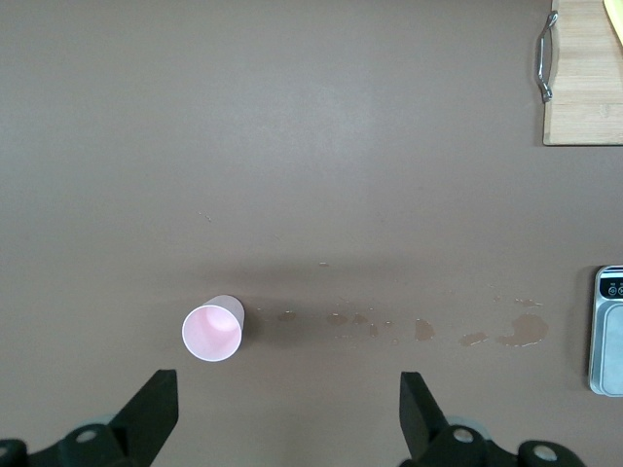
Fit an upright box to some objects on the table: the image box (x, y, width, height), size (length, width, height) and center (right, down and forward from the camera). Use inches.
1. white cup: [182, 295, 62, 67]; [3.2, 3.0, 3.0]; [-5.2, 4.8, 20.9] in

